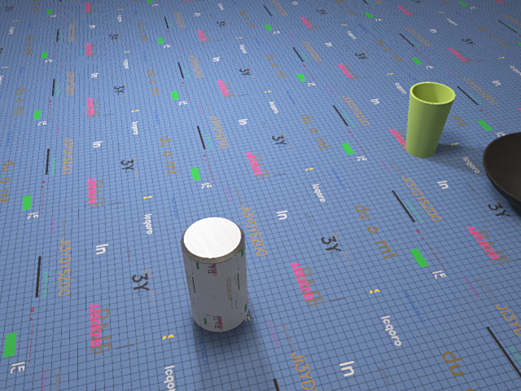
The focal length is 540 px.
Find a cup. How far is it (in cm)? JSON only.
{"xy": [427, 117], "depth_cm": 79.1}
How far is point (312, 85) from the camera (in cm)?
103.0
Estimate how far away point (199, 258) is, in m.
0.528
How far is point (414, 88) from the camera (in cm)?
81.5
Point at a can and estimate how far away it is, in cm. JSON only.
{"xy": [216, 273], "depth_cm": 53.6}
